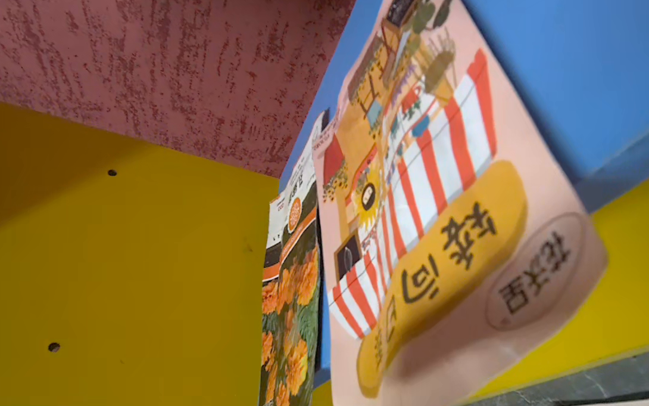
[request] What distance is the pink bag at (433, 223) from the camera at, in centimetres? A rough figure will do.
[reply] 11
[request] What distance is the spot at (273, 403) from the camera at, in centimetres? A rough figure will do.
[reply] 24
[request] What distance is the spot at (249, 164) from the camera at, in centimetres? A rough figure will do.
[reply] 74
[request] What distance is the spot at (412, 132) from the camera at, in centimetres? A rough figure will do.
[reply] 13
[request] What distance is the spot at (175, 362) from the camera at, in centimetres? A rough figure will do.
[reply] 30
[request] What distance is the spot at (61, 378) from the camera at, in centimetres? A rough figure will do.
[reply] 27
